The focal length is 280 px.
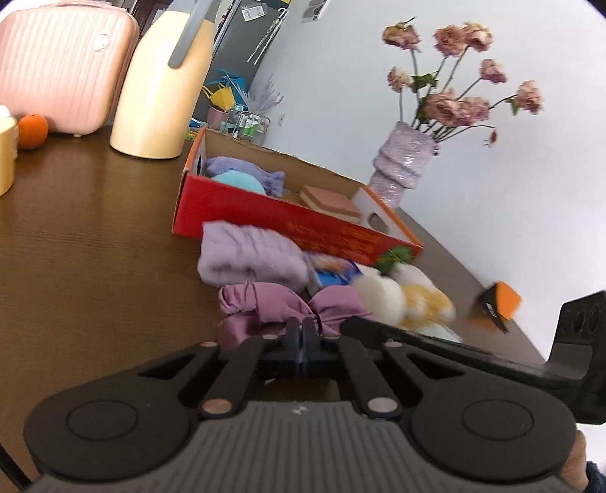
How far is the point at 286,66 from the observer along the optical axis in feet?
6.430

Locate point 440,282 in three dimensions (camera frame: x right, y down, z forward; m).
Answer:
(0.276, 0.057, 0.511)

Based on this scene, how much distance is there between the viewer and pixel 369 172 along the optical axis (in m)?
1.119

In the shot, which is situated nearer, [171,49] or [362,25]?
[171,49]

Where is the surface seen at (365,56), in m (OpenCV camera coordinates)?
(0.332, -1.019, 1.185)

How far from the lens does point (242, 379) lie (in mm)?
68

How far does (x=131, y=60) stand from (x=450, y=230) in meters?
0.889

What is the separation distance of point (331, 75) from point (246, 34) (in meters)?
1.633

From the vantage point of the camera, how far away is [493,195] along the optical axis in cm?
64.9

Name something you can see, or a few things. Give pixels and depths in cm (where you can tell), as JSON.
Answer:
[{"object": "pink suitcase", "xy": [61, 64]}, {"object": "cream jug", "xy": [163, 90], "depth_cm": 34.0}, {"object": "shiny purple satin bow", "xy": [264, 307], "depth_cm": 15.8}, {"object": "lilac fuzzy cloth", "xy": [249, 254], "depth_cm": 24.3}, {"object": "orange", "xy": [33, 131]}, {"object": "red cardboard box", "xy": [242, 204], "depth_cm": 27.3}]

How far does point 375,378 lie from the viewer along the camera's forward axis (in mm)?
68

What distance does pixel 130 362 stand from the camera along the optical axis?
0.497 ft

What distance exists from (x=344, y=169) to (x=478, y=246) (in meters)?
0.737

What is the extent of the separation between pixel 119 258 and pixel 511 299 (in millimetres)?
726

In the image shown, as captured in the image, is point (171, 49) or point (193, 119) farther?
point (193, 119)

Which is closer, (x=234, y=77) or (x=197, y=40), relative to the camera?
(x=197, y=40)

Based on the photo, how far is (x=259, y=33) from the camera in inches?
89.24

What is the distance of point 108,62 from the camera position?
295 mm
